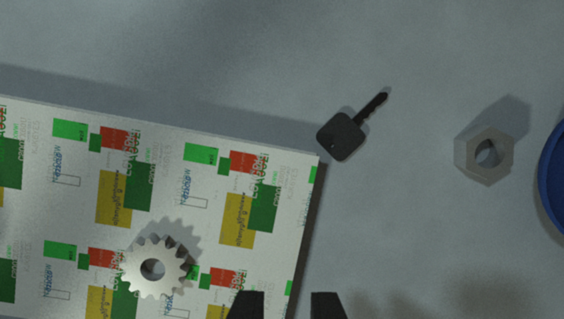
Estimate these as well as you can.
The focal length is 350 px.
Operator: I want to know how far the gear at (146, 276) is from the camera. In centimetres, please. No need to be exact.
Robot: 24 centimetres
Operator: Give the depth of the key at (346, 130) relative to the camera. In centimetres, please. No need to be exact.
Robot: 24 centimetres
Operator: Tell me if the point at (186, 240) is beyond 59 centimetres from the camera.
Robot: no
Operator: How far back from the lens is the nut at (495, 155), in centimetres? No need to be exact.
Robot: 24 centimetres
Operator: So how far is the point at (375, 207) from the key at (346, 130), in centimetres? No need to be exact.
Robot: 6 centimetres
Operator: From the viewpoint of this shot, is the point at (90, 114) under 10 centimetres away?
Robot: no
